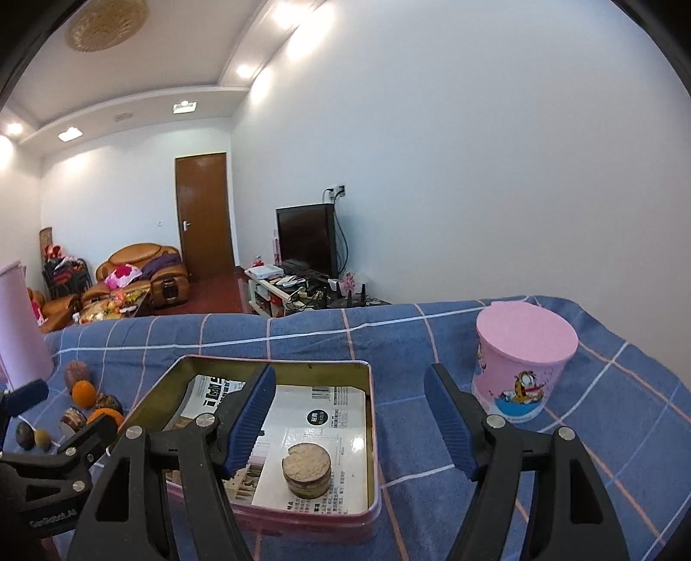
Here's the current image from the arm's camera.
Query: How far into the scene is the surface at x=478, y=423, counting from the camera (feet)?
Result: around 0.2 feet
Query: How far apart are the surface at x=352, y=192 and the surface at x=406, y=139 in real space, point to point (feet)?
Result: around 1.6 feet
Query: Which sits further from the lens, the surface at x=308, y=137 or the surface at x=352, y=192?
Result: the surface at x=308, y=137
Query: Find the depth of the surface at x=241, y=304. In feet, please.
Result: around 9.4 feet
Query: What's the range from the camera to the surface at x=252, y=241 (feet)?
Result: around 10.9 feet
